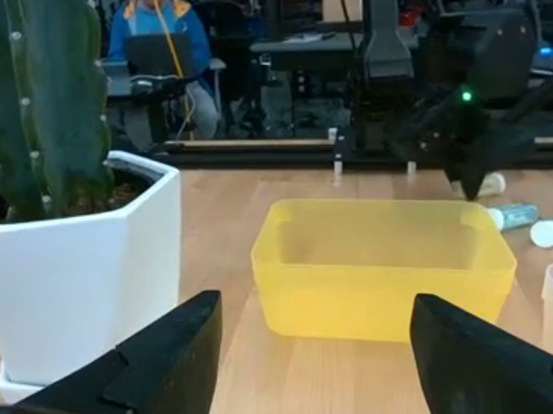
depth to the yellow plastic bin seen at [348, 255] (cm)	47.1
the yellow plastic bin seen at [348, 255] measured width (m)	0.179
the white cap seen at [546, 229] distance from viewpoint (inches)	18.9
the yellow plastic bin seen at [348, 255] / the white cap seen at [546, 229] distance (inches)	7.8
